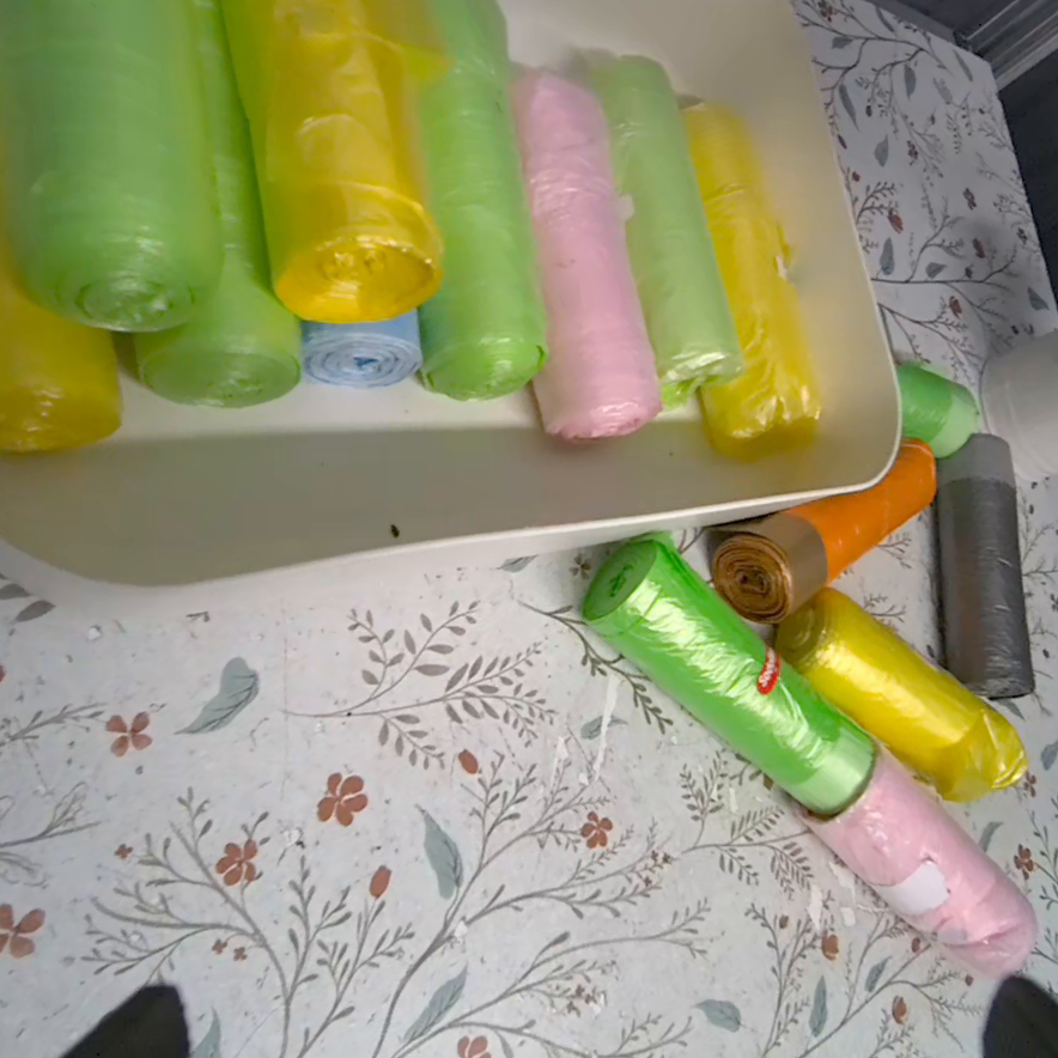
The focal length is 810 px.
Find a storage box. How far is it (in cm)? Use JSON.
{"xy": [311, 480], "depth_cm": 28.5}
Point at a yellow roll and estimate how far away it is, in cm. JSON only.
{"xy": [16, 365], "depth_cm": 20.6}
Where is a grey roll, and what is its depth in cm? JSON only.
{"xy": [982, 575], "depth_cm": 46.3}
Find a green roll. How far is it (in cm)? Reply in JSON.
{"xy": [655, 609], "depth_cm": 31.4}
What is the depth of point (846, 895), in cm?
39.6
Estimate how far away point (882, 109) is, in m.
0.575
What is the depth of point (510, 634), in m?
0.321
